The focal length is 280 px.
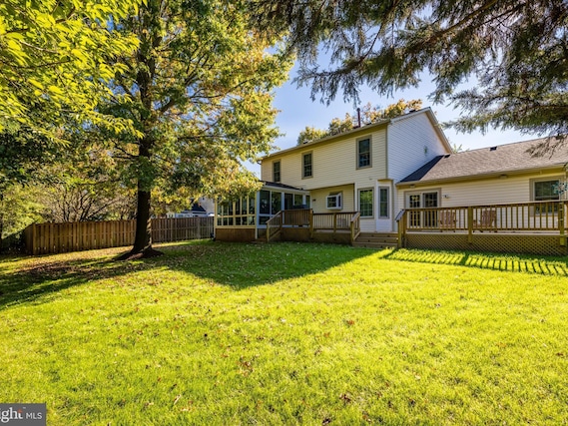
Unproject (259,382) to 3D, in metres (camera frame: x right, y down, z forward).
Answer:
(-0.23, 1.60, 2.62)

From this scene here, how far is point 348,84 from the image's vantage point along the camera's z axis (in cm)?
380

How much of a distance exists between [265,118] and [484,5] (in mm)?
7828

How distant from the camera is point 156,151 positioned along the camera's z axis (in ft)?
29.3

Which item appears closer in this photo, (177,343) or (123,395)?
(123,395)

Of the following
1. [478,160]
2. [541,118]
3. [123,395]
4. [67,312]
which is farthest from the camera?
[478,160]

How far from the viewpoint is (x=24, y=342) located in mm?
3722

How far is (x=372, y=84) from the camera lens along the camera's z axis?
378cm

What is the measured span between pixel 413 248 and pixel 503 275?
14.2 feet

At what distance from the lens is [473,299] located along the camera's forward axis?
4538 millimetres

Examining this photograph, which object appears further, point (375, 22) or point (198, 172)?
point (198, 172)

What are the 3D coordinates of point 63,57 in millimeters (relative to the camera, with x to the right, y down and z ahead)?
(-2252, -1595, 2955)

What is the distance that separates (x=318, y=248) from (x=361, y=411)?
28.3 feet

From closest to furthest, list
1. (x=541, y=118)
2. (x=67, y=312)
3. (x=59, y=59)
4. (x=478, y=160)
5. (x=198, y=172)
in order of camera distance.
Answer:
(x=59, y=59) → (x=541, y=118) → (x=67, y=312) → (x=198, y=172) → (x=478, y=160)

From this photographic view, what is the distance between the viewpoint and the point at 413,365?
9.06ft

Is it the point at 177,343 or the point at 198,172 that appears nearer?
the point at 177,343

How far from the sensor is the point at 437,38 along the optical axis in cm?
345

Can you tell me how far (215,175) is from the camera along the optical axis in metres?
9.55

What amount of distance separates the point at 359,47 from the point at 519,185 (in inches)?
445

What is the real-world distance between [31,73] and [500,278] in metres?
8.07

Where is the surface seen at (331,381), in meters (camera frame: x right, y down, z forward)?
(0.45, 1.58, 2.58)

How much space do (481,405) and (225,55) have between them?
979cm

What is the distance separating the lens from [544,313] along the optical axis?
3.81 metres
